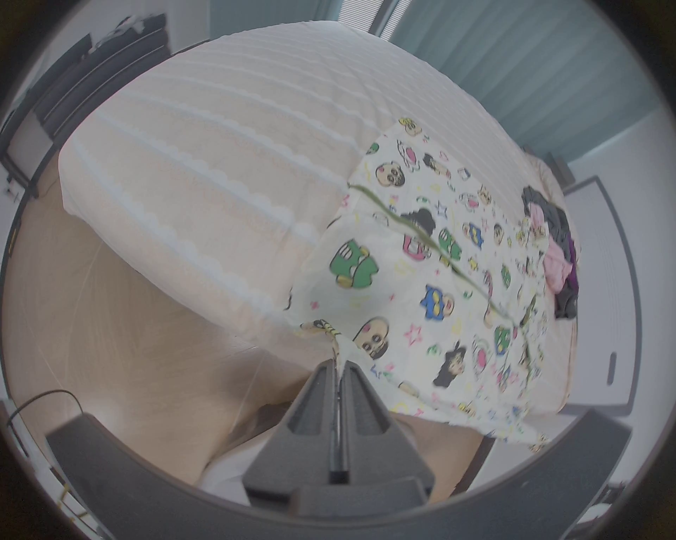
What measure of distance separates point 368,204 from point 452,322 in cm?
17.7

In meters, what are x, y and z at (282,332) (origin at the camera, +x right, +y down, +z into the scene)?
(-0.050, 0.057, 0.159)

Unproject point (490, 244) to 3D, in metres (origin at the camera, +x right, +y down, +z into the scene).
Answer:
(0.276, -0.046, 0.268)

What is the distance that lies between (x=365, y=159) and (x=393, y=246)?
0.13 metres

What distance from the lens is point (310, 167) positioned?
0.640 ft

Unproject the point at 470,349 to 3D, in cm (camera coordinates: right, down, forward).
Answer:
(18.2, 10.9, 20.4)

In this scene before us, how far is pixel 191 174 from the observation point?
0.489 ft

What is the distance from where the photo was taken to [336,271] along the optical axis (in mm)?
170

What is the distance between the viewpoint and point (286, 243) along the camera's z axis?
0.17 m

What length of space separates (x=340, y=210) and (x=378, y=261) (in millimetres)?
67

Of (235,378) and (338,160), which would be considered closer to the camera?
(338,160)

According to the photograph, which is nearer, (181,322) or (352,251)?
(352,251)

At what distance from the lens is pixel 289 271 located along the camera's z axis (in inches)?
6.37

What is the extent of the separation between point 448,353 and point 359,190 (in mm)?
225

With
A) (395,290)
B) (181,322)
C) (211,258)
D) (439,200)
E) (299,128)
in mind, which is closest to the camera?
(211,258)

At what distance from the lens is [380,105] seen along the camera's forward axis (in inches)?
10.98

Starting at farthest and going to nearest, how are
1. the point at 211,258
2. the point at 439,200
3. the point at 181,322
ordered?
the point at 181,322, the point at 439,200, the point at 211,258

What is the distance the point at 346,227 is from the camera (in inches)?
7.18

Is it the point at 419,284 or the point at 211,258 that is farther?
the point at 419,284

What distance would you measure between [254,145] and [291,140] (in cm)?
4.6

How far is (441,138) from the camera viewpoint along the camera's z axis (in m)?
0.31

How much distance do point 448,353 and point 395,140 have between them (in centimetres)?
32.1

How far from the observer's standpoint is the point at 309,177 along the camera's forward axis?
0.19 meters
